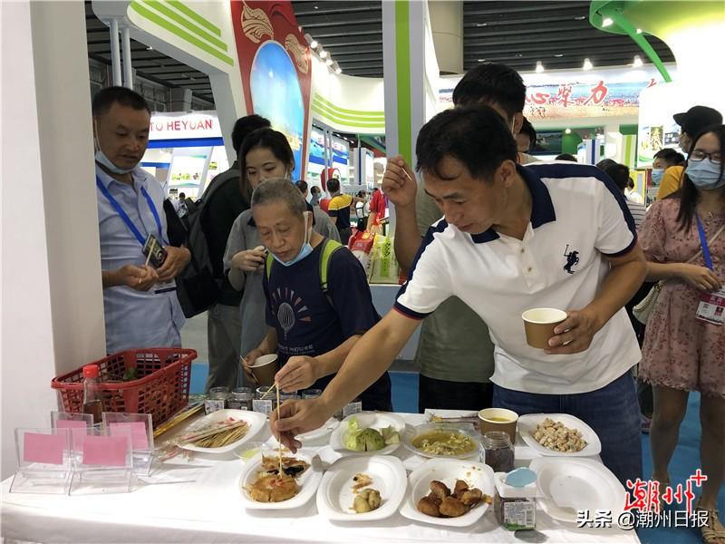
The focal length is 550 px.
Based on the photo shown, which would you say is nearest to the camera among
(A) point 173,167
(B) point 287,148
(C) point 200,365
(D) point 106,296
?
(D) point 106,296

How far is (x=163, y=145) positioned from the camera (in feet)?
37.6

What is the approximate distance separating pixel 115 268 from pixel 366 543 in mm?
1480

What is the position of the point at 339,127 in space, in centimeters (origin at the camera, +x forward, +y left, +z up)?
(1282, 54, 339)

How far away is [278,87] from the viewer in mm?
7707

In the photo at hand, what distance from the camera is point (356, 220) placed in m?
12.4

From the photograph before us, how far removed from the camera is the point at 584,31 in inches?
548

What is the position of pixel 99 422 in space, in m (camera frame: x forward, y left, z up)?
(1.52, 0.73, -0.42)

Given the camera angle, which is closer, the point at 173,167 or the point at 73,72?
the point at 73,72

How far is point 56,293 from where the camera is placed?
1688 mm

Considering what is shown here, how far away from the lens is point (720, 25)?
6535 millimetres

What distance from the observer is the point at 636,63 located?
571 inches

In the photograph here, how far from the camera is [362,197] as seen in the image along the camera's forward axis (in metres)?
12.7

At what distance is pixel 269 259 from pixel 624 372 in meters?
1.33

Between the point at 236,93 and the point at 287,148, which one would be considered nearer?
the point at 287,148

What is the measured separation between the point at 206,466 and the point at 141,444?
7.5 inches

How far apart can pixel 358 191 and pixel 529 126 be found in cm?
1139

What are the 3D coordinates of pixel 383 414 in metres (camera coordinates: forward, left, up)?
(1.77, -0.07, -0.46)

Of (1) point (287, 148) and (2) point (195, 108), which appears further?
(2) point (195, 108)

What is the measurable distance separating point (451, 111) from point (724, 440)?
2.12 m

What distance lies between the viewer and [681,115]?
3.01m

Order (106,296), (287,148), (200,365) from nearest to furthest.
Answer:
(106,296) → (287,148) → (200,365)

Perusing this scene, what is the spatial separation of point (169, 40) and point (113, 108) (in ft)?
10.3
